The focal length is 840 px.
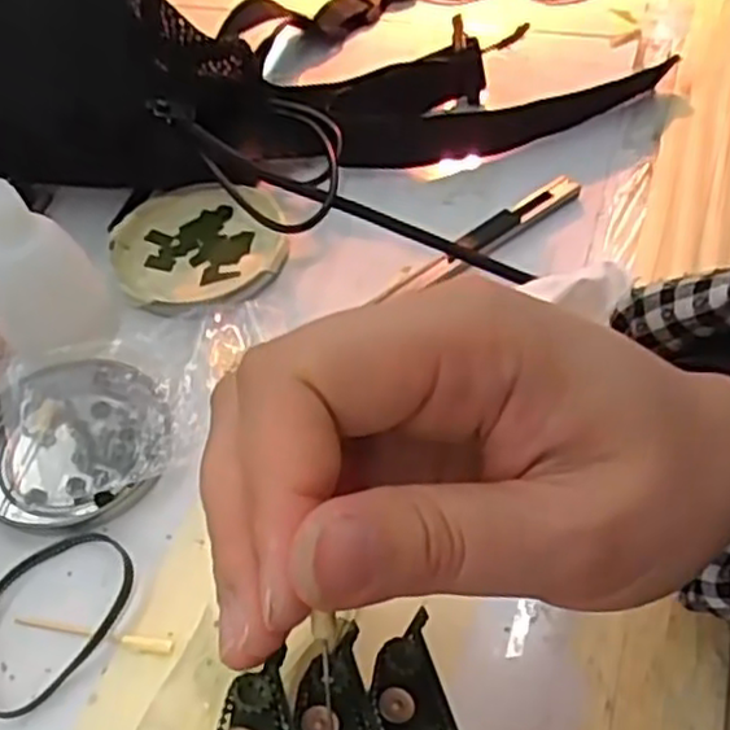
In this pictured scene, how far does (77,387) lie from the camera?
13.82 inches

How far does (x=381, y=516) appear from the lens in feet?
0.457

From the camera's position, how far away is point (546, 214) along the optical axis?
401 mm

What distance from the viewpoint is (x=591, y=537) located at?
0.489 ft

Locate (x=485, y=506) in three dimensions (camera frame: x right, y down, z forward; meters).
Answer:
(0.021, 0.025, 0.148)

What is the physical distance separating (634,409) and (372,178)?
11.31 inches

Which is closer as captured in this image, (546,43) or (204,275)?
(204,275)

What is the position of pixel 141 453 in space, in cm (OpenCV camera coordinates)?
(-8.6, 3.5, 32.2)

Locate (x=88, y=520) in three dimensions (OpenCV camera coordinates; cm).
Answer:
(-10.2, 5.8, 30.6)

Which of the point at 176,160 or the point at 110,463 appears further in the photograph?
the point at 176,160

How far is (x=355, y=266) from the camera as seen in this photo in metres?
0.389

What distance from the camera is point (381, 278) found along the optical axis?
1.258 ft

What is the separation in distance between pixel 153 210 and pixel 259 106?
0.229 feet

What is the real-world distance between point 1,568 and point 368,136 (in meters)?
0.253

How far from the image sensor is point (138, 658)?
0.886 feet

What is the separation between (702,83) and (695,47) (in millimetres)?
39

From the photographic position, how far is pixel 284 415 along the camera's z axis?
142mm

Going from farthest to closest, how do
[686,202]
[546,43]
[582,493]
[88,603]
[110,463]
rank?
[546,43] → [686,202] → [110,463] → [88,603] → [582,493]

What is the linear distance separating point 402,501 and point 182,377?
211 millimetres

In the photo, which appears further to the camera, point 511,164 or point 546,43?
point 546,43

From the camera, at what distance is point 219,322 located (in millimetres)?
360

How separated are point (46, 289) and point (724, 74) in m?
0.345

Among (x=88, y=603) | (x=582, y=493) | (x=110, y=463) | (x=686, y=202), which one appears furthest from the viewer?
(x=686, y=202)
